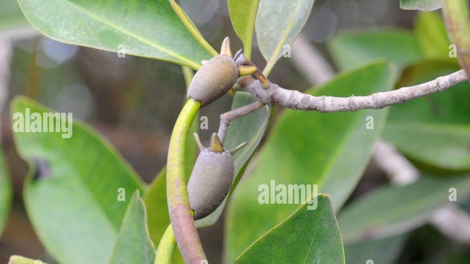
Which has the larger depth value, the brown propagule fruit located at <211, 177> or the point at <283, 5>? -> The point at <283, 5> sits farther back.
Tell me how far into the scene the point at <60, 143> sits, measured from the camera. -> Roughly 52.1 cm.
Report the depth value at the point at <79, 249>. -> It's roughly 50.0 cm from the lens.
Find the distance between the brown propagule fruit located at <211, 177> and the point at <79, 249>. -> I get 20.5 cm.
what depth is the point at <286, 139> at -> About 49.5 cm from the camera.
I need the actual distance from the point at <60, 143> to the point at <286, 139>, not the on-screen one. -> Best guess: 12.3 cm.
